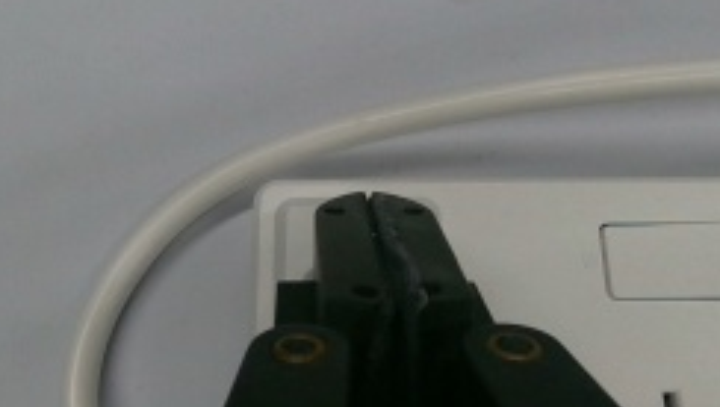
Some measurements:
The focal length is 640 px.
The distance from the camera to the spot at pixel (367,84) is 15.3 centimetres.
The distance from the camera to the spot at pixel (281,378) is 6.8 centimetres.
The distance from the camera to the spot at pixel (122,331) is 13.1 centimetres.
